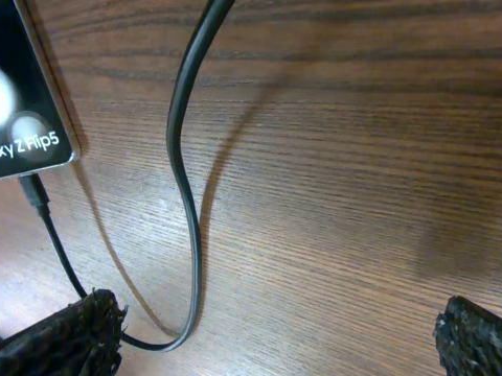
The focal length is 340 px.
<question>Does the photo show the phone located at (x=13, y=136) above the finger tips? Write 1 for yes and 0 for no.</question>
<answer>1.</answer>
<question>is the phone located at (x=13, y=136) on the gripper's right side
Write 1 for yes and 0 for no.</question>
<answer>0</answer>
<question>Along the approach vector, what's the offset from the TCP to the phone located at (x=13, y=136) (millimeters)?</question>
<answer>112 millimeters.</answer>
